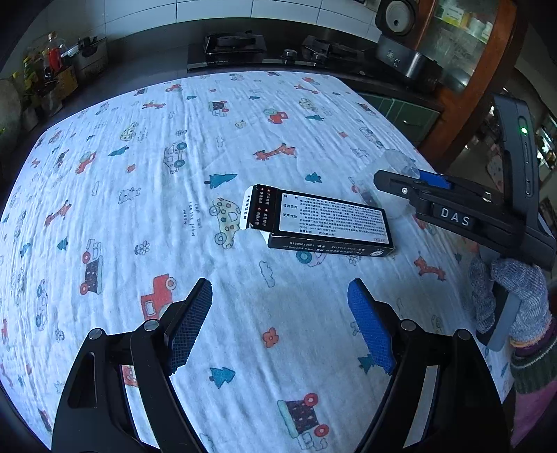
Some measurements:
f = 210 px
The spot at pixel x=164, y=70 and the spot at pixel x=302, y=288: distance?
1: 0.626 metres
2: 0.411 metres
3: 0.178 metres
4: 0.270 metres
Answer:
1
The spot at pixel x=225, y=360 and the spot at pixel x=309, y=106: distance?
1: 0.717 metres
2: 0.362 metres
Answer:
2
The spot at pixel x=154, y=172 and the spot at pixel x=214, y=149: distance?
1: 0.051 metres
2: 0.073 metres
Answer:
2
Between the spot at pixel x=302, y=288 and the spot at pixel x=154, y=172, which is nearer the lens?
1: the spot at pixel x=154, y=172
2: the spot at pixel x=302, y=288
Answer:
2
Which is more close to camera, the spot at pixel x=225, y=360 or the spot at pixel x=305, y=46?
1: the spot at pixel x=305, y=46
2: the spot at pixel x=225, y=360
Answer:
2
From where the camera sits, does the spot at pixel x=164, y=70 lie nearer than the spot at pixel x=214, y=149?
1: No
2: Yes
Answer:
1
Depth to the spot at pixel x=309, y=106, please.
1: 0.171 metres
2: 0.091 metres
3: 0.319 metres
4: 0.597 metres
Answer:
3
